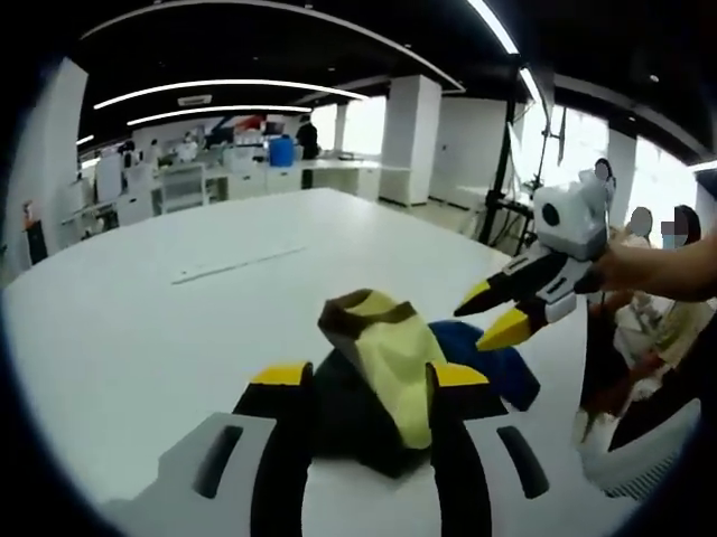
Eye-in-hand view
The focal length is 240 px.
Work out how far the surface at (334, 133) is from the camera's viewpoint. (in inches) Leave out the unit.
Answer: 229.4
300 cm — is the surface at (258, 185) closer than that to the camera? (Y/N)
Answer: Y
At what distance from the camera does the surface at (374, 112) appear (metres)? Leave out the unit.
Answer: 4.894
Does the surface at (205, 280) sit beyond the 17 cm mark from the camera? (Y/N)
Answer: Y
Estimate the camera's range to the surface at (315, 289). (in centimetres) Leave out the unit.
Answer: 37.6
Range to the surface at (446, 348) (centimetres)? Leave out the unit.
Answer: 22.7
